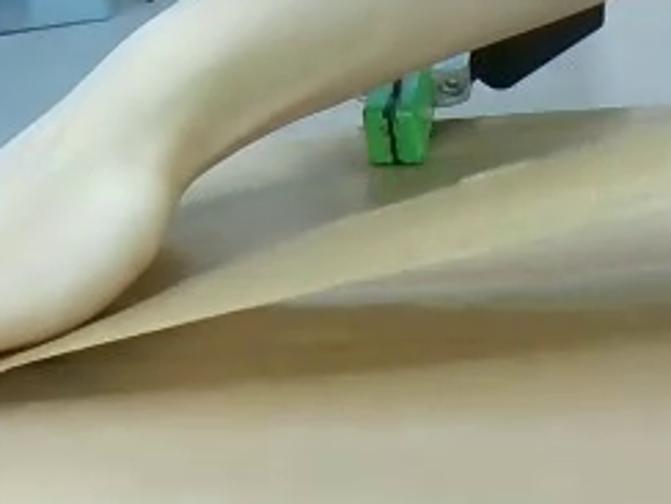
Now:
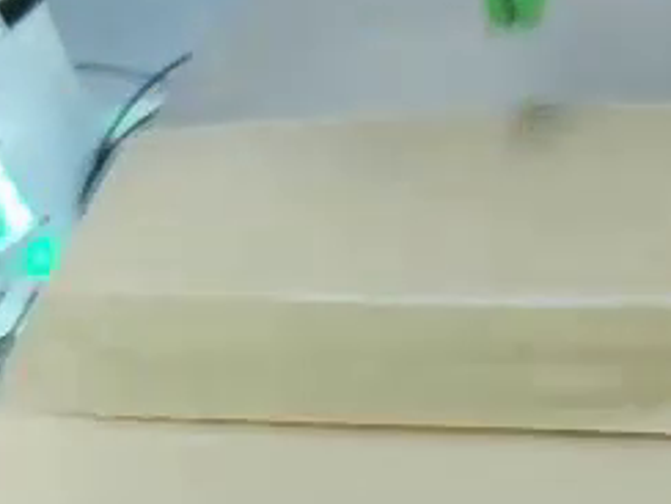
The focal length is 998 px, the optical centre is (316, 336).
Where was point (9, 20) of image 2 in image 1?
out of view
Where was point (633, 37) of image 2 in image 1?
[527, 103]
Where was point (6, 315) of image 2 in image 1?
out of view
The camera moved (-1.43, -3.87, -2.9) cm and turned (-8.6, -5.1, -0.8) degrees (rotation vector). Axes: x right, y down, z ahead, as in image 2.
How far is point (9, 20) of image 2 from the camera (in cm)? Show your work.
Match in image 1: out of view, so can't triangulate
Depth by eye: about 67.1 cm
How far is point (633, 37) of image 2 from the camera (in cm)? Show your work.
Match in image 1: (527, 103)
Lens distortion: too large to triangulate
Depth by eye: about 55.5 cm
